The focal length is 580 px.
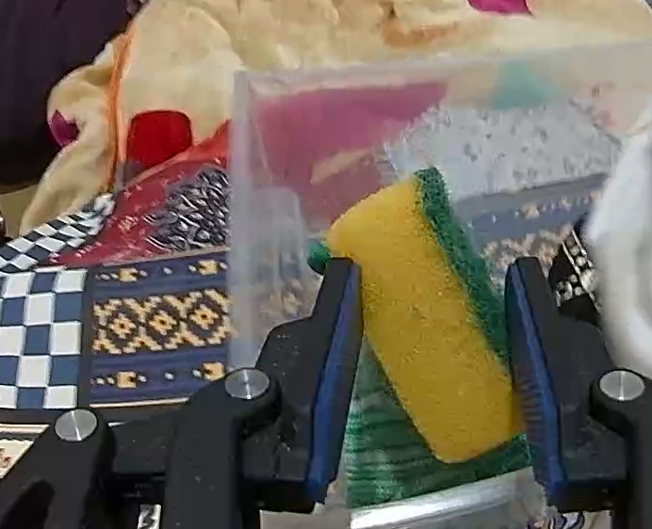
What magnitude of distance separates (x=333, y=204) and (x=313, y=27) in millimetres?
467

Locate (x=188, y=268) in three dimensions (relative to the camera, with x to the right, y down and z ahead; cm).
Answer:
(-6.0, 0.4, 25.1)

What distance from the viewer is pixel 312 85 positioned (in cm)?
21.1

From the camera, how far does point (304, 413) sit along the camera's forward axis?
85 millimetres

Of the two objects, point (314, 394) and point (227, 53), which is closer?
point (314, 394)

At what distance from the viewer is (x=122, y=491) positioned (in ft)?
0.263

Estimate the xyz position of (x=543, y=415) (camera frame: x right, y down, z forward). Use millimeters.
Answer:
(30, 23, 78)

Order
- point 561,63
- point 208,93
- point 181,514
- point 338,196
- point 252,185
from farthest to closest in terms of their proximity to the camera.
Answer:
point 208,93 → point 338,196 → point 561,63 → point 252,185 → point 181,514

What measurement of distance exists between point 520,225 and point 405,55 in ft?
1.365

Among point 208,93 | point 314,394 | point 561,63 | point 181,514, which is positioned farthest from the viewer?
point 208,93

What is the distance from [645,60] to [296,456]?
0.231 m

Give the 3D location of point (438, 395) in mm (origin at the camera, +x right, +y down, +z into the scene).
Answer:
(23, 28, 119)

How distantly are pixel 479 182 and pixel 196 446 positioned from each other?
0.685 ft

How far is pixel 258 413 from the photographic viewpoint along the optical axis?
8.3 centimetres

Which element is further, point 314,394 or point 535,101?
point 535,101

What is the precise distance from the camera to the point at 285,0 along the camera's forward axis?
0.658 metres

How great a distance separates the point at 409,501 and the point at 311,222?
0.537 feet

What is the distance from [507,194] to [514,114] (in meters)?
0.043

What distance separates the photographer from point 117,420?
0.208 metres

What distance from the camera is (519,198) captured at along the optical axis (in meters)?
0.258

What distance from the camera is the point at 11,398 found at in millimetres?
213

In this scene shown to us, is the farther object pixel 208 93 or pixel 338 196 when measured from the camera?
pixel 208 93

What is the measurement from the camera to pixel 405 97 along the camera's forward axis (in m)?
0.219
